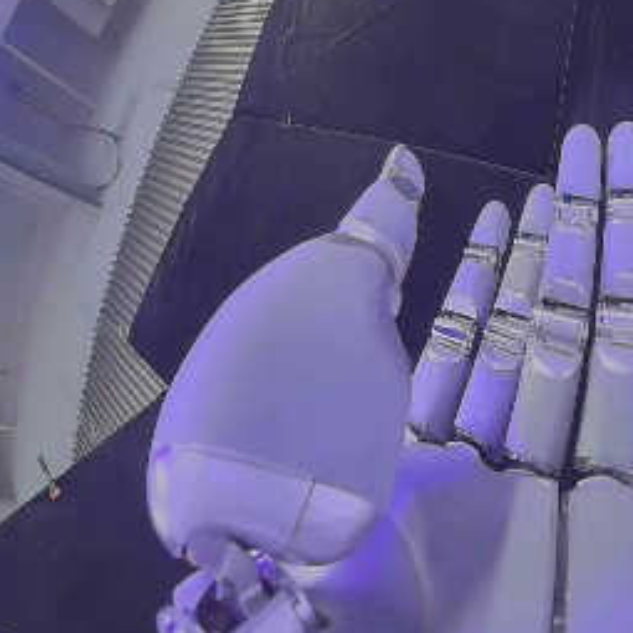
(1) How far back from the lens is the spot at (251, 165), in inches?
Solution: 38.8 inches
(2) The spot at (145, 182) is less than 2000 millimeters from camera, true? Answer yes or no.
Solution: Yes
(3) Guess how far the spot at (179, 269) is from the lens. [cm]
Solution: 104.4 centimeters
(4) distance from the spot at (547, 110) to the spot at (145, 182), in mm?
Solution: 1538 millimeters
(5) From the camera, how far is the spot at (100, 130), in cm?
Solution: 148.6 centimeters
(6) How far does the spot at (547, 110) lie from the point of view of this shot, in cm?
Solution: 56.1 centimeters
